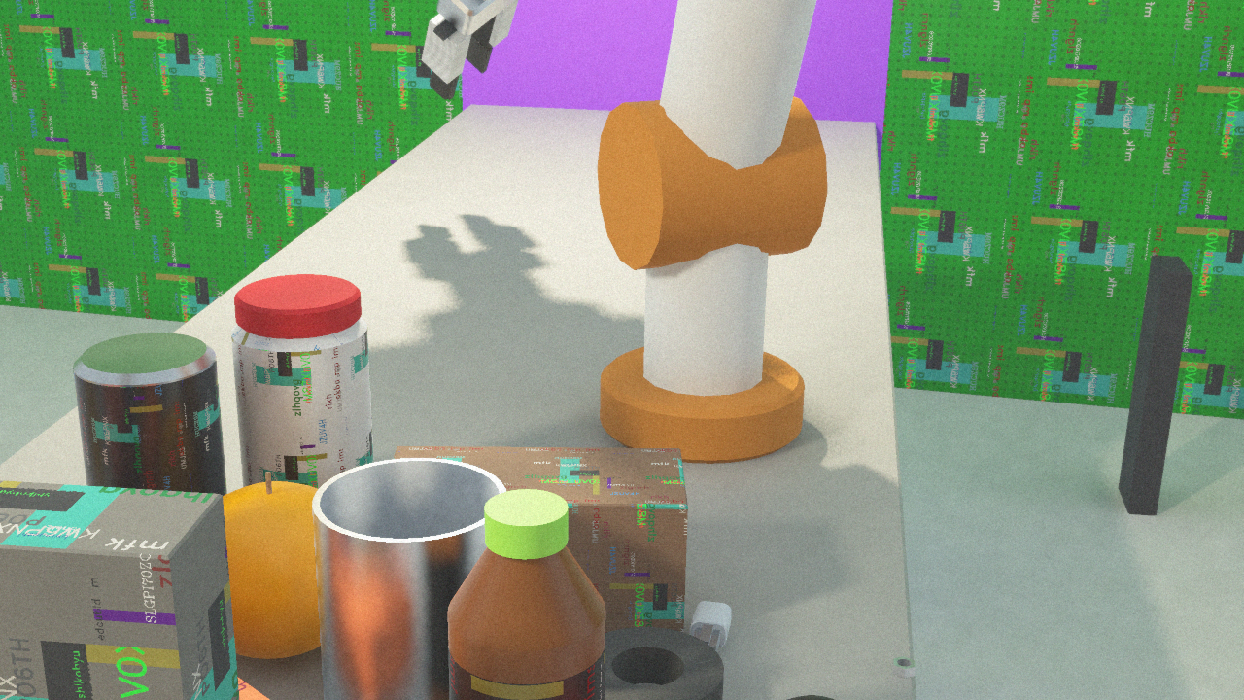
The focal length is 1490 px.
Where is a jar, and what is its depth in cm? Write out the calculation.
Location: (301, 379)
Edge pixels: (235, 384), (369, 378)
Apparent size = sqrt((369 - 235)^2 + (384 - 378)^2) = 134 px
Actual size: about 6.5 cm
Distance from the camera = focal length * actual size / apparent size = 1490 * 6.5 / 134 = 72.3 cm
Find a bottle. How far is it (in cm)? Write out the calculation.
Location: (527, 611)
Edge pixels: (455, 594), (599, 594)
Apparent size = 599 - 455 = 144 px
Actual size: about 5.2 cm
Distance from the camera = focal length * actual size / apparent size = 1490 * 5.2 / 144 = 53.8 cm
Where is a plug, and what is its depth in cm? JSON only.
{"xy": [711, 623], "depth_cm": 69.9}
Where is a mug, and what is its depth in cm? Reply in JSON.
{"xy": [395, 578], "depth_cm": 58.3}
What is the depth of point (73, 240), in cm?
348.3
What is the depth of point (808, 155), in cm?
87.3
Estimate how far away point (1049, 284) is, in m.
3.024
